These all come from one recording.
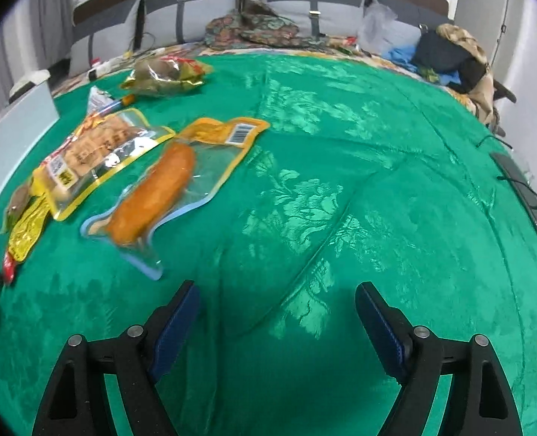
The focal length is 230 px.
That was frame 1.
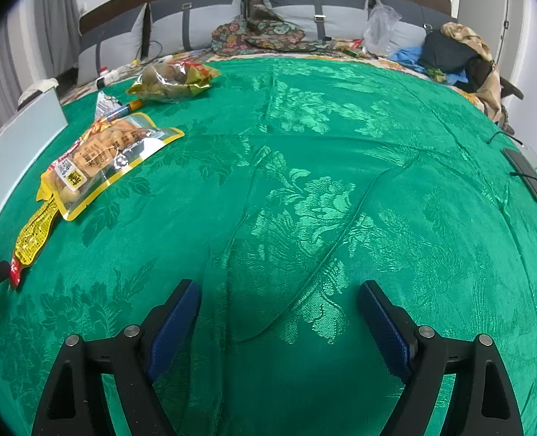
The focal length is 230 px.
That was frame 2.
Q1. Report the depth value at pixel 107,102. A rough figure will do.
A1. Around 26 cm.

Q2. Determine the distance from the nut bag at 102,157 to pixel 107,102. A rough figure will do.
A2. Roughly 17 cm.

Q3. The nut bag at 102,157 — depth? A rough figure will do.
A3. The nut bag at 102,157 sits about 17 cm away.

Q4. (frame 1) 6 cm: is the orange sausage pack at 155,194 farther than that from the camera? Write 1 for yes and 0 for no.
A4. 1

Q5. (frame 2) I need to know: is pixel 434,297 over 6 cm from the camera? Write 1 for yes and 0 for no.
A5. 1

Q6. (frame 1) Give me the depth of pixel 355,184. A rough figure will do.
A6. Around 17 cm.

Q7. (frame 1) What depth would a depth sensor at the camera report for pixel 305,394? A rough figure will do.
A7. 9 cm or so.

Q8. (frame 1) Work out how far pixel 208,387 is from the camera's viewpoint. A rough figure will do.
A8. Roughly 9 cm.

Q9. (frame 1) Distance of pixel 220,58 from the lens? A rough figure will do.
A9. 39 cm or so.

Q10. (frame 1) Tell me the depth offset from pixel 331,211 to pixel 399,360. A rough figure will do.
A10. Depth difference is -10 cm.

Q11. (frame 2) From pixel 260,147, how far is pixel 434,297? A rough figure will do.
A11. I get 17 cm.

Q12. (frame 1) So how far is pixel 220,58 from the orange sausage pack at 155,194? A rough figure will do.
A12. roughly 39 cm

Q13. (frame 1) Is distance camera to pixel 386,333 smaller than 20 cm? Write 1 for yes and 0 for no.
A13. 1

